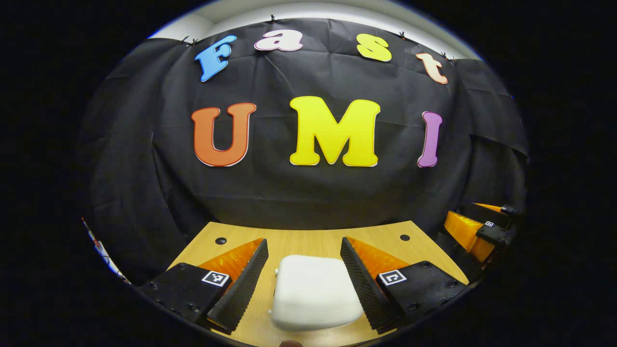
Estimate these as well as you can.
depth of the wooden table at column 309, row 238 - 22 inches
depth at the point at column 294, row 153 - 21 inches
the point at column 312, row 242 to the wooden table at column 309, row 238 straight line - 1 inch
